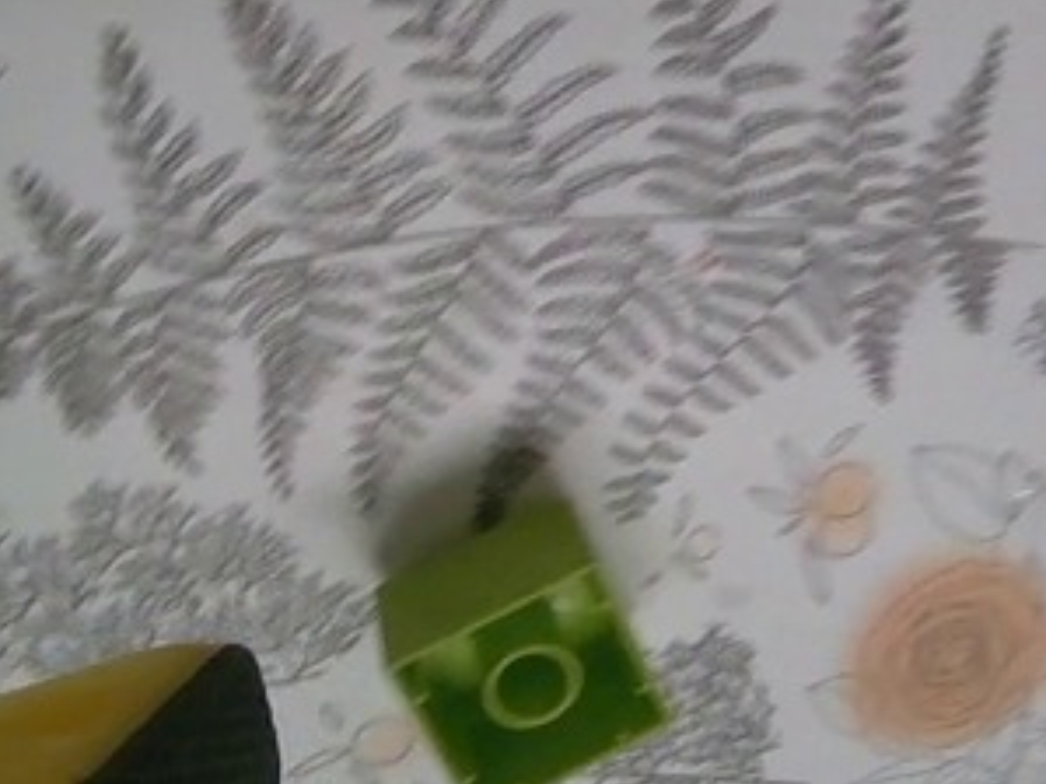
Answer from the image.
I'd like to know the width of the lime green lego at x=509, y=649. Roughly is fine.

approx. 3 cm

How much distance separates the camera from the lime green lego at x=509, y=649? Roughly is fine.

approx. 19 cm

